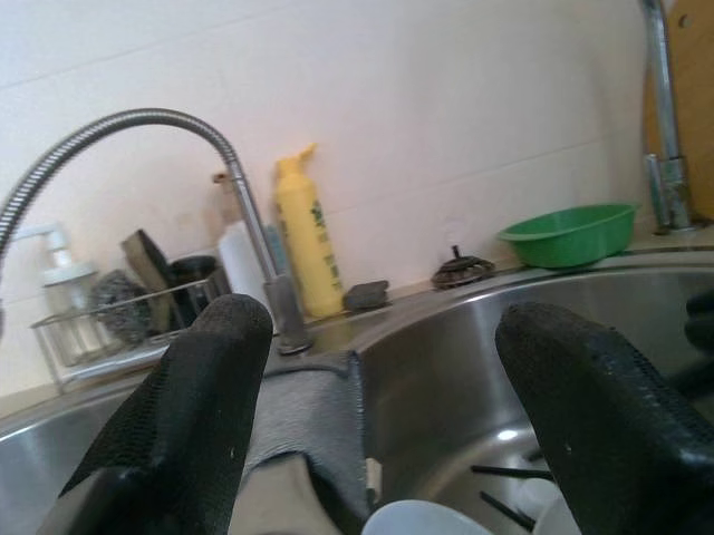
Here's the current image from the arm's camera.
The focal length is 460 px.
[INFO] farther from viewpoint the point at [333, 490] vs the point at [521, 162]: The point at [521, 162]
[INFO] true distance the point at [229, 482] to the point at [51, 475]: 492 millimeters
[INFO] 3D dist the point at [521, 162] to the point at [333, 490]: 432 millimeters
[INFO] estimated 3D distance, the point at [222, 103] to the point at [218, 396]: 513 millimeters
[INFO] the point at [218, 396]-to-point at [156, 321] depth gap: 427 millimeters
[INFO] estimated depth of the point at [222, 103]: 519 millimeters
[INFO] depth reading for the point at [51, 475]: 445 millimeters
